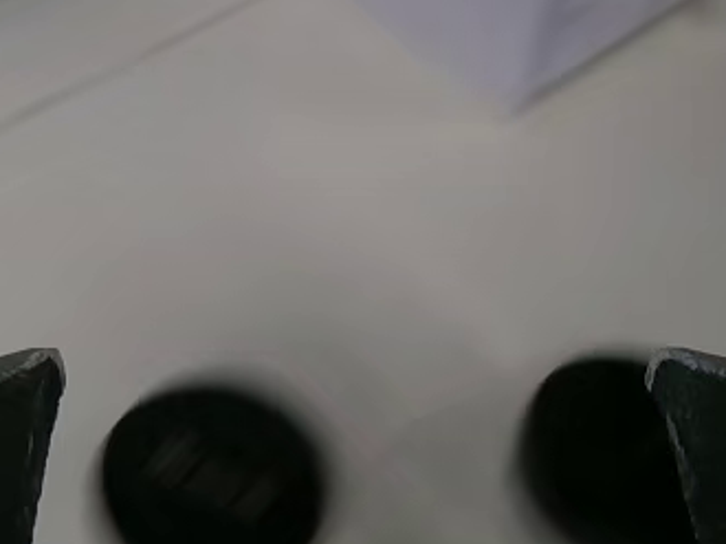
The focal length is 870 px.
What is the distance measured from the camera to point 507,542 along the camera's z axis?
0.655 ft

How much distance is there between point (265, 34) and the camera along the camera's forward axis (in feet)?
1.10

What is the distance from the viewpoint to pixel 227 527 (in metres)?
0.18

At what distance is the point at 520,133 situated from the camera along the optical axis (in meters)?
0.30

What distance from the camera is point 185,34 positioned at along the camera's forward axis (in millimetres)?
336

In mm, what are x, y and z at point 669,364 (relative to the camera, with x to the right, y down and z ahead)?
(35, 11, 102)

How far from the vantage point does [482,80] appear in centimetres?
30.2

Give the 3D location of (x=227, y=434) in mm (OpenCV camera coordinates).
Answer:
(-31, 37, 195)

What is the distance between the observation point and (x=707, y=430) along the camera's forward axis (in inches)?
3.68

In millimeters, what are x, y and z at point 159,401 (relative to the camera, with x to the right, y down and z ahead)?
(-48, 30, 199)

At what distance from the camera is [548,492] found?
0.18 metres

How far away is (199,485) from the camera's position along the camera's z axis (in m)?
0.19
